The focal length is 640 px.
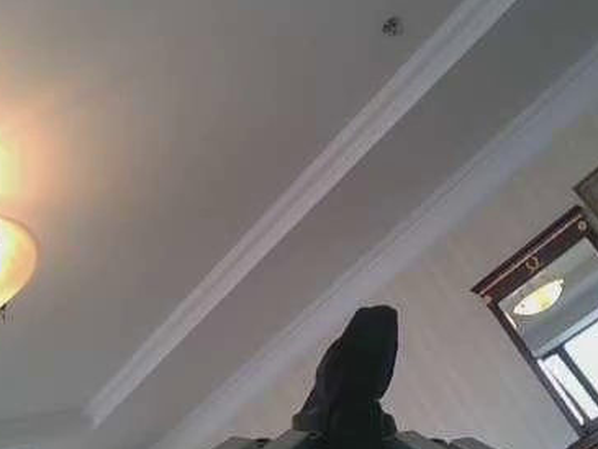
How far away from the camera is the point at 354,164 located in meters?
3.128

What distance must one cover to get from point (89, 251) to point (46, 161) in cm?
63.8

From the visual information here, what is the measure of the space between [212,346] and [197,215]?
128.7cm

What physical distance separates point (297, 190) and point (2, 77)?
1611mm

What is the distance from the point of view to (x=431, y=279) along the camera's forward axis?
3915 millimetres

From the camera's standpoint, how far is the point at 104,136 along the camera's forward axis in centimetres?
235.9

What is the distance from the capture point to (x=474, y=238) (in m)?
3.777

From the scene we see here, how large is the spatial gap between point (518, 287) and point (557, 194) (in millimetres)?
554

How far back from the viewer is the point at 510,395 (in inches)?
139.28

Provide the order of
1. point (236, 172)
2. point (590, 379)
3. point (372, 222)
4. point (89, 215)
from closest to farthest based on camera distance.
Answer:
1. point (89, 215)
2. point (236, 172)
3. point (590, 379)
4. point (372, 222)

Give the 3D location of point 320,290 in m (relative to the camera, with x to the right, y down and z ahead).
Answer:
(0.140, 0.439, 4.193)

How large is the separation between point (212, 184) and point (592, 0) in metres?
1.969

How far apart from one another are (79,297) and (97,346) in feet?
1.907

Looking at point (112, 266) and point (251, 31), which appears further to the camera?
point (112, 266)

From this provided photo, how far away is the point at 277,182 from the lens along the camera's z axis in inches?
125.37

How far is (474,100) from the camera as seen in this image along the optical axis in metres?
3.245

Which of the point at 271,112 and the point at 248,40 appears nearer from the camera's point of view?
the point at 248,40

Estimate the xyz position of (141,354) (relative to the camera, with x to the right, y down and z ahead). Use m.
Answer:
(-0.957, 0.796, 3.871)

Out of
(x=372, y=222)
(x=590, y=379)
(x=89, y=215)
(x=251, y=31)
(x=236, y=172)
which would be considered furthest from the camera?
(x=372, y=222)

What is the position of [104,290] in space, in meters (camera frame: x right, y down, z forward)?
(-0.958, 0.329, 3.152)

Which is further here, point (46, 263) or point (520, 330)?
point (520, 330)

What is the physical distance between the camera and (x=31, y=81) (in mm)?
2017

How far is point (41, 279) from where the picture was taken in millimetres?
2813
